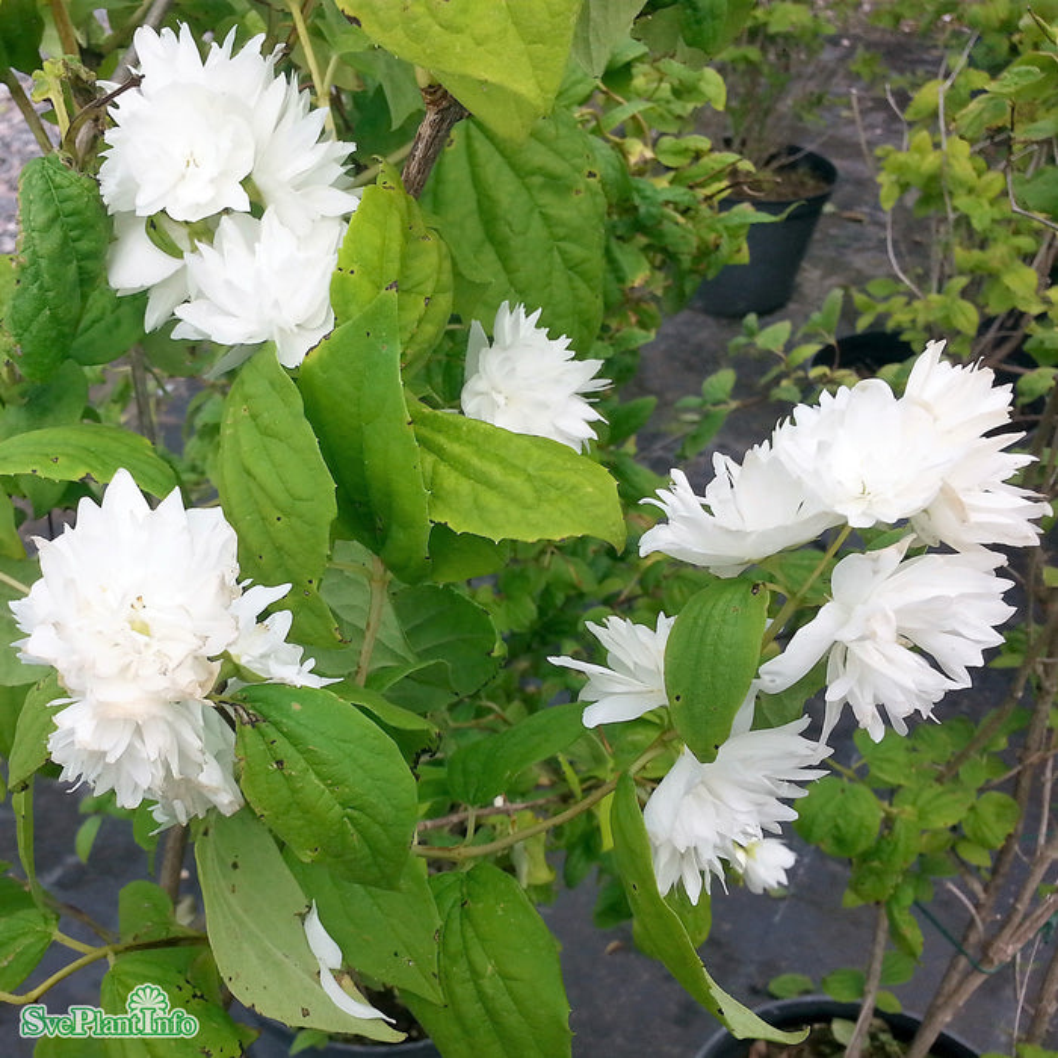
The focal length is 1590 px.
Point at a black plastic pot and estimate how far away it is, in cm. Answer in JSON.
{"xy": [334, 1048], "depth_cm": 99.8}
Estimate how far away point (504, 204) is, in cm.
61.2
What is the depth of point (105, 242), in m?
0.555
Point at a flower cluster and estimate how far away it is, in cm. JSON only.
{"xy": [863, 614], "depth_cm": 48.8}
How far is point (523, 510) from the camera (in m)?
0.511
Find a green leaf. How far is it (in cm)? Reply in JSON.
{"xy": [278, 488], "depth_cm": 50.3}
